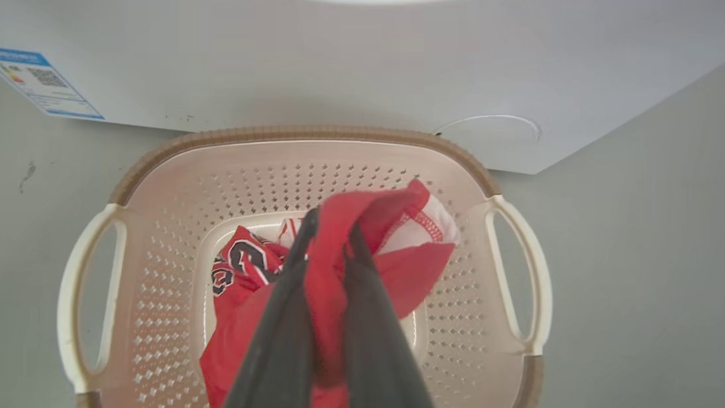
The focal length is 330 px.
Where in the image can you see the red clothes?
(409, 259)

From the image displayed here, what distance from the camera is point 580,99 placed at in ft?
0.942

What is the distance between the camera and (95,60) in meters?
0.260

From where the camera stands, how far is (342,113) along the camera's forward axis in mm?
323

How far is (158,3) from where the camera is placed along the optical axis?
20.7 centimetres

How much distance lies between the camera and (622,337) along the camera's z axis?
1.363ft

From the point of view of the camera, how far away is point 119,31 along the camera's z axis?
229mm

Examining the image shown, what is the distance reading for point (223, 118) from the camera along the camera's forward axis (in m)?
0.340

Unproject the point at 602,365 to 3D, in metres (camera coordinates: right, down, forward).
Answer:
(0.282, 0.191, 0.399)

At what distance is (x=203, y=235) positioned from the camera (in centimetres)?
34.5

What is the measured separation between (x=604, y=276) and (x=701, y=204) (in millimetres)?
231

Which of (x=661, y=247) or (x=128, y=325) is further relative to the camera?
(x=661, y=247)

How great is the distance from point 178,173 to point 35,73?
0.619ft

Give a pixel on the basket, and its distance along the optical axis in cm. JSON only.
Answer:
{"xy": [313, 133], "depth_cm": 26.8}

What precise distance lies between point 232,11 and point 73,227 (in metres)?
0.319

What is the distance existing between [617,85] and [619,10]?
0.083 m

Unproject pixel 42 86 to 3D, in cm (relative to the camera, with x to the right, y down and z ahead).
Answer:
(-33.0, -12.1, 29.9)

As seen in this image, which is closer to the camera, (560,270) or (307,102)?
(307,102)

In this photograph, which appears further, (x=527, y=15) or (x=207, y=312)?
(x=207, y=312)
